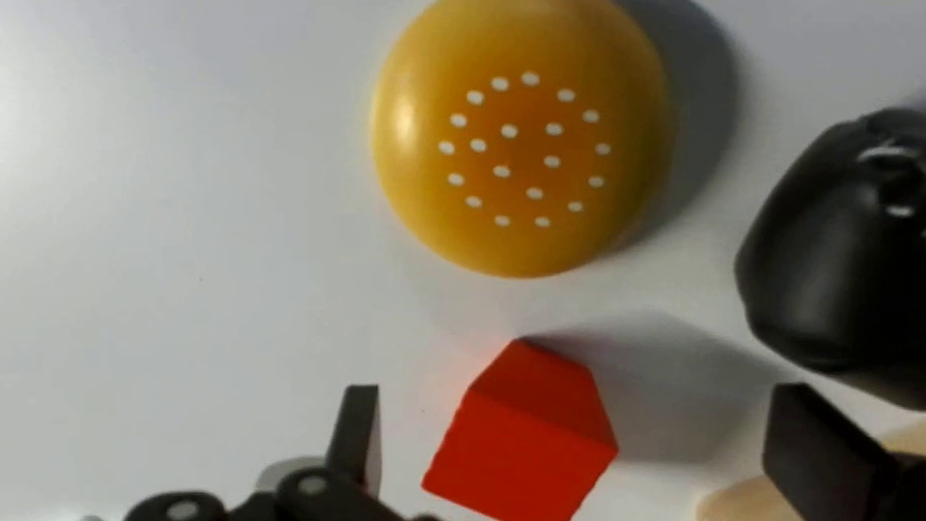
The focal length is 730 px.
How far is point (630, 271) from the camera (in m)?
0.195
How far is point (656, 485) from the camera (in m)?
0.235
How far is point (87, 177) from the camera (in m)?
0.213
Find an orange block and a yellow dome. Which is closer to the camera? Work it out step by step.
Orange block: at (526, 455), depth ≈ 18.1 cm
Yellow dome: at (521, 104), depth ≈ 15.5 cm
Depths: 15.5 < 18.1
Closer: yellow dome
